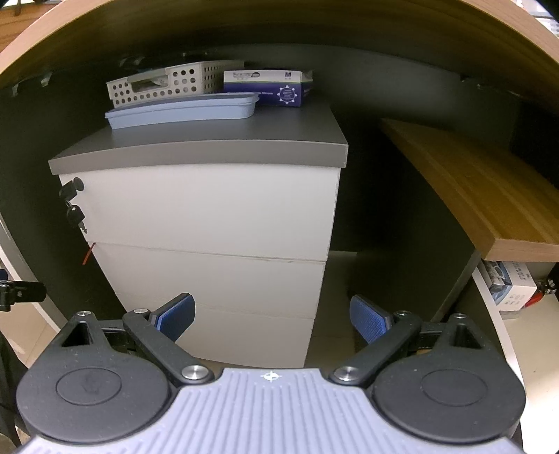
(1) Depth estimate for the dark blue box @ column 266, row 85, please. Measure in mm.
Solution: about 367mm
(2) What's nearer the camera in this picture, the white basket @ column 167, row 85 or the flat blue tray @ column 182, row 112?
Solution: the flat blue tray
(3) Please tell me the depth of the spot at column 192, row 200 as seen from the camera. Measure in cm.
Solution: about 29.8cm
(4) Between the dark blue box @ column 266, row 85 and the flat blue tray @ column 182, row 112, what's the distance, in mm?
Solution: about 142mm
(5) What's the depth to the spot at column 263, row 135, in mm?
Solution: about 254mm
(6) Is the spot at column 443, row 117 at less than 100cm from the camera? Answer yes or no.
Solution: yes
